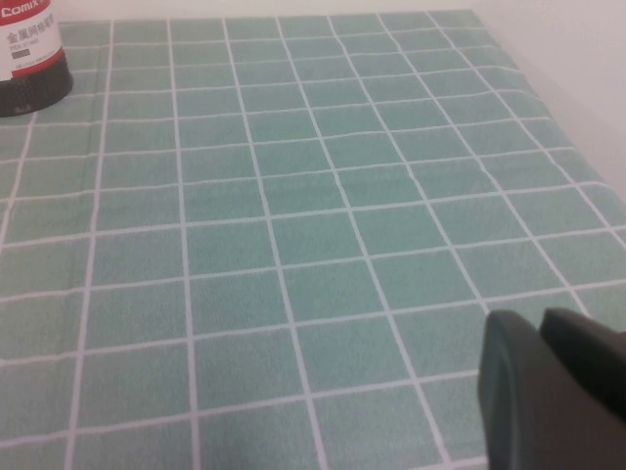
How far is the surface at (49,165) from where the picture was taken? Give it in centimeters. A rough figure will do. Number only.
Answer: 42
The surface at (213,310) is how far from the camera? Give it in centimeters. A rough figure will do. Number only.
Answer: 32
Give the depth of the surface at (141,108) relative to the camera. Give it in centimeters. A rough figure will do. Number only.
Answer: 49
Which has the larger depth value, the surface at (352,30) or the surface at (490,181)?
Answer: surface at (352,30)
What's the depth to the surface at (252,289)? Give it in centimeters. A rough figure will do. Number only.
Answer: 34
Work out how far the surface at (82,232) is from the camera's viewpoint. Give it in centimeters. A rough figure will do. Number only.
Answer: 36
